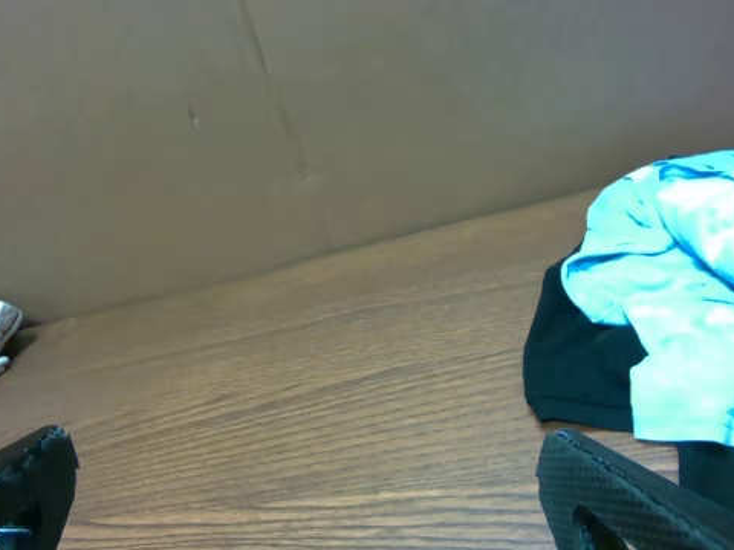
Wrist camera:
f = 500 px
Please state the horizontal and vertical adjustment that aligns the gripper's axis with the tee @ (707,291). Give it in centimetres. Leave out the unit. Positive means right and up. (26.9, -7.8)
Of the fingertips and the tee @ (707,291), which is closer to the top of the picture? The tee @ (707,291).
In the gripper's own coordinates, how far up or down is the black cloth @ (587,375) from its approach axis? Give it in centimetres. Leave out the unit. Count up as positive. -11.8
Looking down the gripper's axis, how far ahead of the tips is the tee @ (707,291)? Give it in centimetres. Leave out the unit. 22.7
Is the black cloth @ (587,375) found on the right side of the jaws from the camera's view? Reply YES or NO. YES.
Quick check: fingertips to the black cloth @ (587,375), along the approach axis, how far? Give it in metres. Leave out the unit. 0.188
